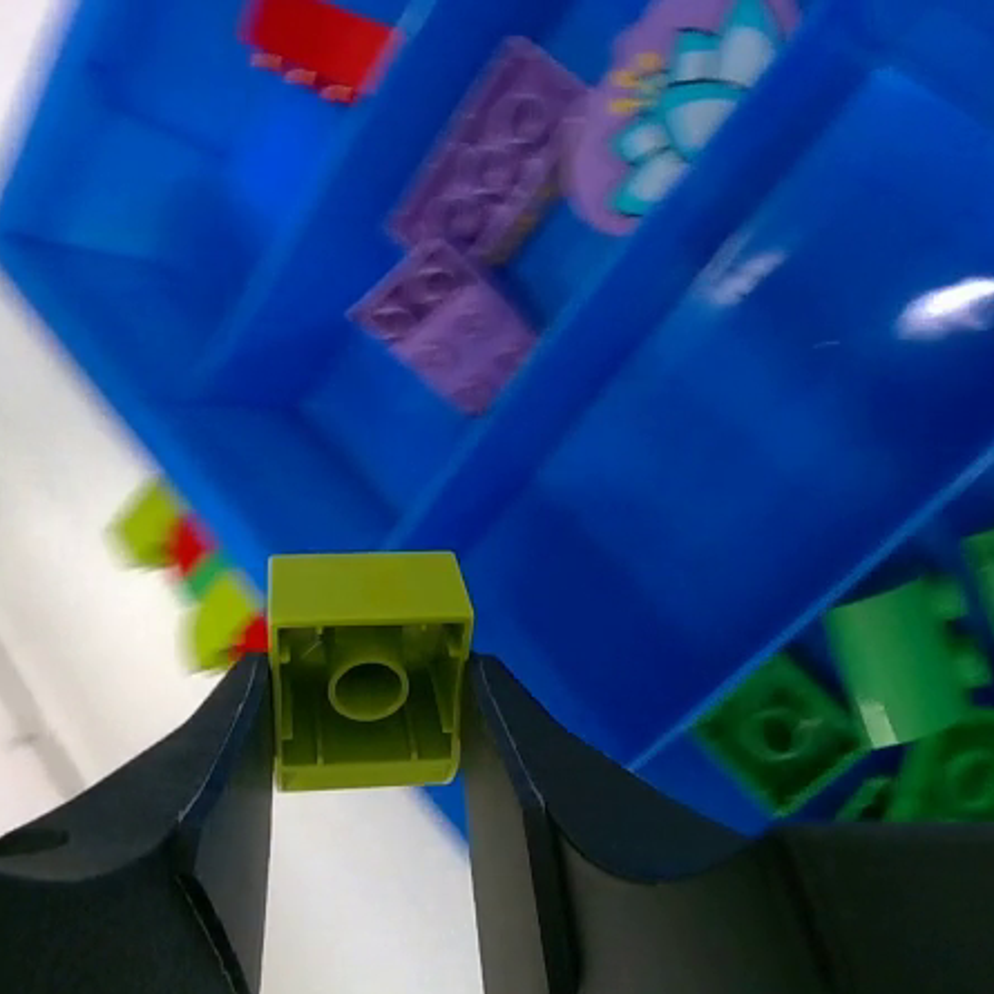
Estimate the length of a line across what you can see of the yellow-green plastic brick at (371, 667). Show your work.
True size ~ 3.8 cm
Opposite edges: (367, 555), (377, 785)
Size in the image = sqrt((377 - 367)**2 + (785 - 555)**2) = 230 px
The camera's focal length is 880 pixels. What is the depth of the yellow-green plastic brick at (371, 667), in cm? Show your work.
Distance from the camera = focal length * true size / size in the image = 880 * 3.8 / 230 = 14.5 cm
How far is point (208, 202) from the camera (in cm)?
32.4
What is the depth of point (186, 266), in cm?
33.8
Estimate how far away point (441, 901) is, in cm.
31.5
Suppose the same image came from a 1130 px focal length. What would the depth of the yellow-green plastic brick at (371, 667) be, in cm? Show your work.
Distance from the camera = focal length * true size / size in the image = 1130 * 3.8 / 230 = 18.7 cm
